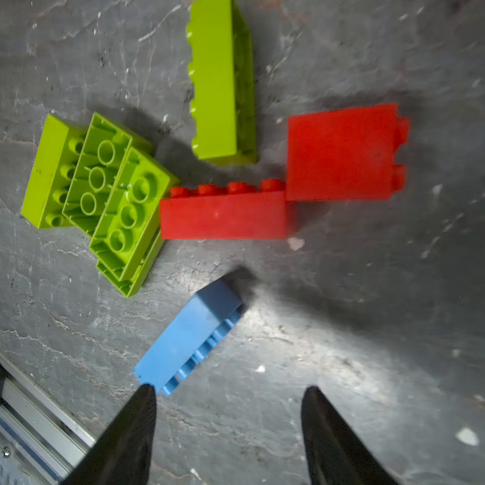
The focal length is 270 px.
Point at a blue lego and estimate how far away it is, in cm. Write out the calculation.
Pixel: (210, 314)
Edge pixels: (171, 322), (206, 355)
Span in the image = sqrt((206 - 171)**2 + (355 - 322)**2) = 48 px
Actual span ~ 2.4 cm
Depth = focal length * actual span / span in the image = 270 * 2.4 / 48 = 13.5 cm
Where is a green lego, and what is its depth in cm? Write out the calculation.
Pixel: (62, 140)
Edge pixels: (45, 228), (61, 120)
Span in the image = sqrt((61 - 45)**2 + (228 - 120)**2) = 109 px
Actual span ~ 6.3 cm
Depth = focal length * actual span / span in the image = 270 * 6.3 / 109 = 15.6 cm
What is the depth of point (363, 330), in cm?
13.5
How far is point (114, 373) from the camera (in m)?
0.20
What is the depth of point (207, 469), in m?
0.18
